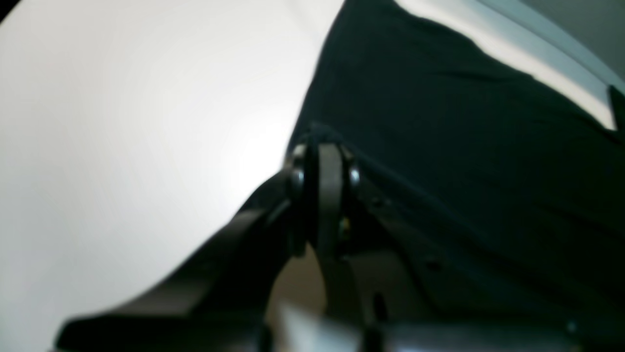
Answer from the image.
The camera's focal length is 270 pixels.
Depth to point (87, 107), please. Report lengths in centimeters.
19.8 cm

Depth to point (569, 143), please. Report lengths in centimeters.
30.2 cm

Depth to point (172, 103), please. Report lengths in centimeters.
21.5 cm

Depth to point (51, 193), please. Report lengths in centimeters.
17.2 cm

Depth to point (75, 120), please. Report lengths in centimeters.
19.2 cm

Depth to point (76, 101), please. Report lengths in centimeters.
19.8 cm

